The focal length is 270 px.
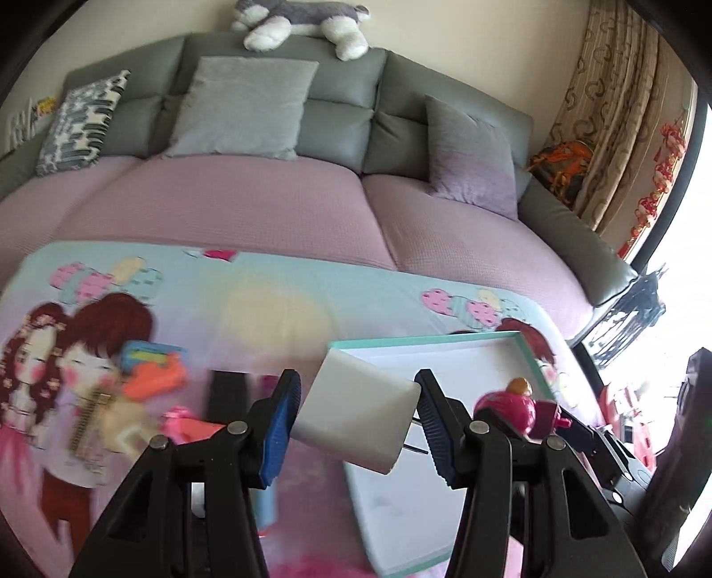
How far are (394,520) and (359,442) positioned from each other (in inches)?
6.73

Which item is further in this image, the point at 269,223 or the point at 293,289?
the point at 269,223

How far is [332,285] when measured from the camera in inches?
14.54

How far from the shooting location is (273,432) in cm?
7.8

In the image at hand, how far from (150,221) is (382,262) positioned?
17.43 inches

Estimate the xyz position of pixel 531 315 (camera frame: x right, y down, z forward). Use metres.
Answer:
(0.345, 0.017, 0.455)

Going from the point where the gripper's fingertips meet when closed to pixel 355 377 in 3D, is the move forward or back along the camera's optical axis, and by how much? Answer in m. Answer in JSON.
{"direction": "back", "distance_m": 0.027}

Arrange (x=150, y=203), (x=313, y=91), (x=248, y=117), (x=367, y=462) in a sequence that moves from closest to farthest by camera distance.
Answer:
(x=367, y=462)
(x=150, y=203)
(x=248, y=117)
(x=313, y=91)

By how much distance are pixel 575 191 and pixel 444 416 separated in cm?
146.9

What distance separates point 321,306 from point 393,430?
25.2cm

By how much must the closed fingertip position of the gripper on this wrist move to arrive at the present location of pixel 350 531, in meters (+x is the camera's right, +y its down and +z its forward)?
(-0.003, 0.155, 0.043)

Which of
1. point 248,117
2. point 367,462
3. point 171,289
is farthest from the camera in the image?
point 248,117

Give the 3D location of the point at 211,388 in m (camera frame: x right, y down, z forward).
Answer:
(-0.125, 0.071, 0.208)

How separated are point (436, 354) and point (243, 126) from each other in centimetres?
73.5

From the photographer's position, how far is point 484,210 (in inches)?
32.17

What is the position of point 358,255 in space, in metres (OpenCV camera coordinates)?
(0.006, -0.089, 0.469)

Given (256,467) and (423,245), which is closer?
(256,467)

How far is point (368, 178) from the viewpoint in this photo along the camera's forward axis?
0.850 metres

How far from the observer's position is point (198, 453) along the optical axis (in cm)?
6.5

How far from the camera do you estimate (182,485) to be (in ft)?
0.187

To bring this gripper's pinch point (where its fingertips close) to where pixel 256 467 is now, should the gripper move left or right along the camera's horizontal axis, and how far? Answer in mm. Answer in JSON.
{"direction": "left", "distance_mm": 28}

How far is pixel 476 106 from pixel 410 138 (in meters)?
0.370

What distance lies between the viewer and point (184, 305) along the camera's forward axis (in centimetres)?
27.7

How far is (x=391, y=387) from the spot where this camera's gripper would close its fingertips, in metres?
0.031

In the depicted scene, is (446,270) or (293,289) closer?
(293,289)

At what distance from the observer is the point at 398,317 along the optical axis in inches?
14.10

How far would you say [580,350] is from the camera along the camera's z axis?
1.116 m
